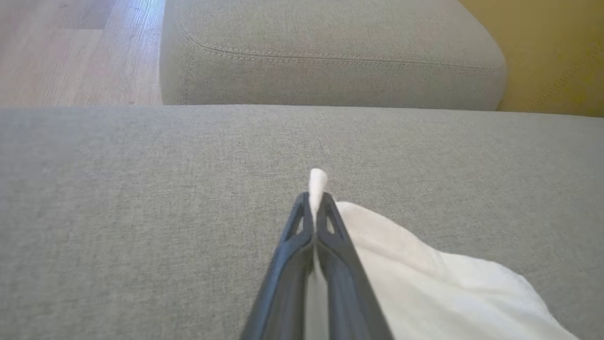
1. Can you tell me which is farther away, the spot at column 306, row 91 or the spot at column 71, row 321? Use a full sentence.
Of the spot at column 306, row 91 and the spot at column 71, row 321, the one farther from the camera is the spot at column 306, row 91.
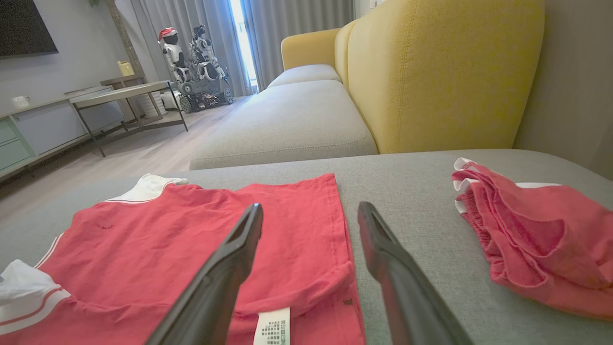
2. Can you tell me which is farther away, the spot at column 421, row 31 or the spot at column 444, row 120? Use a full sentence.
Of the spot at column 421, row 31 and the spot at column 444, row 120, the one farther from the camera is the spot at column 444, row 120.
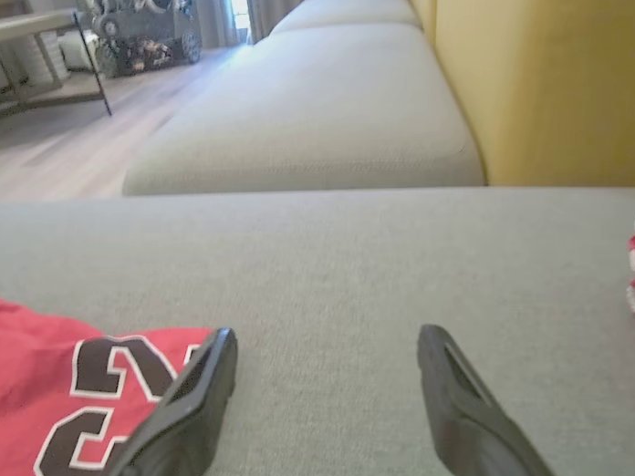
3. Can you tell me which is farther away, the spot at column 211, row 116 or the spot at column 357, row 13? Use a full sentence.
Of the spot at column 211, row 116 and the spot at column 357, row 13, the one farther from the camera is the spot at column 357, row 13.
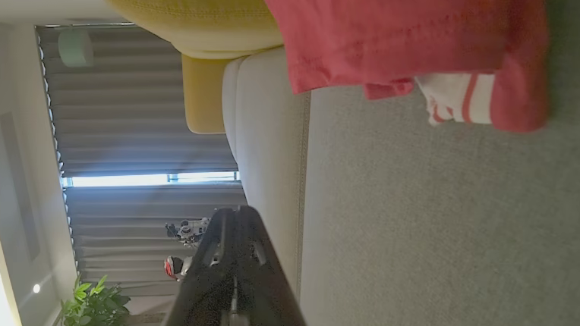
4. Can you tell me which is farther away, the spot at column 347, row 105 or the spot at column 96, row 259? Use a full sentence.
Of the spot at column 347, row 105 and the spot at column 96, row 259, the one farther from the camera is the spot at column 96, row 259.
